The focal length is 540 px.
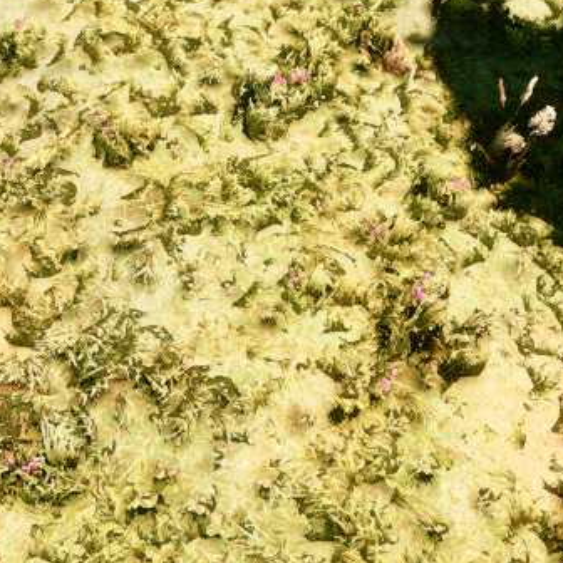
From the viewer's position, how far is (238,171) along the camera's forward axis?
385cm

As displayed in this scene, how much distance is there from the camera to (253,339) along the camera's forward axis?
10.7 feet

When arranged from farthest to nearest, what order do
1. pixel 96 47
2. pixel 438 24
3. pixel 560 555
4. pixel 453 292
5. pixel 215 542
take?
1. pixel 438 24
2. pixel 96 47
3. pixel 453 292
4. pixel 560 555
5. pixel 215 542

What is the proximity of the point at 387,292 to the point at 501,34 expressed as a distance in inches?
125

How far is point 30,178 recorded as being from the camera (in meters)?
3.84

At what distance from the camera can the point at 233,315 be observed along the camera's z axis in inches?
131

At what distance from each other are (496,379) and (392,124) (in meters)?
2.33

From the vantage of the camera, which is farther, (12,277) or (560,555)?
(12,277)

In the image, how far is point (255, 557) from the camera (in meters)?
2.72

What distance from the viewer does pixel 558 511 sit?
3.07m

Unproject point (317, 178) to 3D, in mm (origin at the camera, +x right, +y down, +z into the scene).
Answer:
(264, -767, 4075)

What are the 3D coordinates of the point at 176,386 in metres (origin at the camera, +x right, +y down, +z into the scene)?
(-0.61, 0.61, 3.07)

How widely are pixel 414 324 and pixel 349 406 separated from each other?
825 millimetres

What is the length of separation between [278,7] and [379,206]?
7.54 ft

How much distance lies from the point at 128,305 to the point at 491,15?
183 inches

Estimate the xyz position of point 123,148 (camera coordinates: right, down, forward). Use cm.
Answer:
(-109, -90, 365)

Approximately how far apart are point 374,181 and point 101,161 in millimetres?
2032

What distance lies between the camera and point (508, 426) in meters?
3.28

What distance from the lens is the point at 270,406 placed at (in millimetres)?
3092

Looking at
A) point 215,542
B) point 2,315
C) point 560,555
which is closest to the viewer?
point 215,542

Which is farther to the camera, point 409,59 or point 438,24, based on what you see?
point 438,24

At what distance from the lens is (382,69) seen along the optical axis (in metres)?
4.90

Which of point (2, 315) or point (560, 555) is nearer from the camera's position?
point (560, 555)
